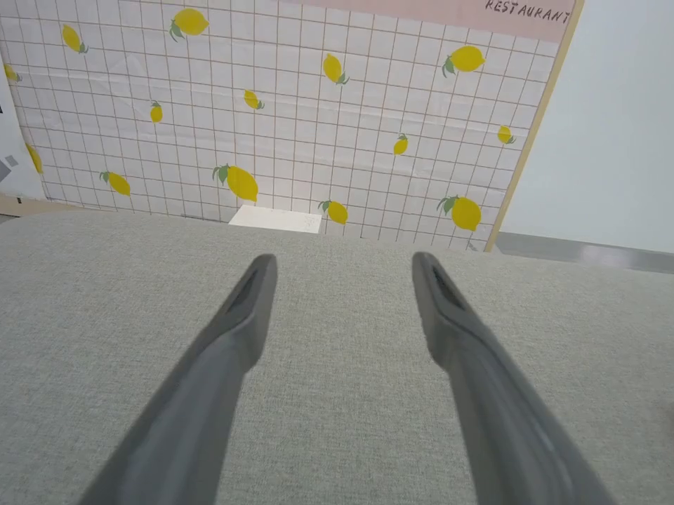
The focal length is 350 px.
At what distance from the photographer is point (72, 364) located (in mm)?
216

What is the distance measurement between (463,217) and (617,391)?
2.067 feet

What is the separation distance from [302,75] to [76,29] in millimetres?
474

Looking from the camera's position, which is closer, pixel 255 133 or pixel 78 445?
pixel 78 445

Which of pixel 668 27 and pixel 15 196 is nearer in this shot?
pixel 668 27

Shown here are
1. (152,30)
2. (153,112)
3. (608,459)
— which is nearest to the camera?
(608,459)

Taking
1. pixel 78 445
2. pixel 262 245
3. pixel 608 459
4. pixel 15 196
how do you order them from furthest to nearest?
pixel 15 196, pixel 262 245, pixel 608 459, pixel 78 445

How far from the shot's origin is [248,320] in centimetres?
8.4

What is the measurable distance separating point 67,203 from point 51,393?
892 millimetres

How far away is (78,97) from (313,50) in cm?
53.6

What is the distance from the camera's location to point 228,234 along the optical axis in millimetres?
373

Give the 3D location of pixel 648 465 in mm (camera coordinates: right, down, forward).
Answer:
(184, 126, 202)

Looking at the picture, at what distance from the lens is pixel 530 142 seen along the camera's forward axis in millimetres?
741

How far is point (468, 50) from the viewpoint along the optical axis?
0.660 m

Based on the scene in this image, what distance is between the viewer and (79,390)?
20.2 cm

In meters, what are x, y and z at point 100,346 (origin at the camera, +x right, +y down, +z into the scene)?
(-0.159, 0.063, 0.230)

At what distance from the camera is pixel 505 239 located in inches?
41.19

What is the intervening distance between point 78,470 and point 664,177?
1331 mm

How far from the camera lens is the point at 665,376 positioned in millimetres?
264

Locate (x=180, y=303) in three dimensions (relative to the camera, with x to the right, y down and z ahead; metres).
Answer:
(-0.124, 0.040, 0.271)

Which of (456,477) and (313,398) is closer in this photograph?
(456,477)

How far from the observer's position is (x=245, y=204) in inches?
33.84

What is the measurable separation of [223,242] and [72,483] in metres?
0.228
